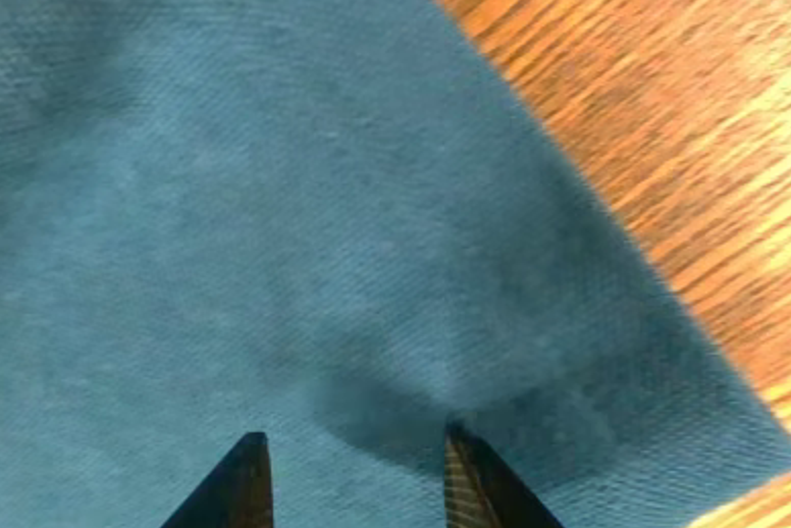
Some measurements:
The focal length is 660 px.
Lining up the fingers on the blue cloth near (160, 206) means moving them 3.4 cm to the left and 2.9 cm up.
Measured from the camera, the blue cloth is 10.6 cm away.
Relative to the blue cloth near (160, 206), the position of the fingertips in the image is lower.
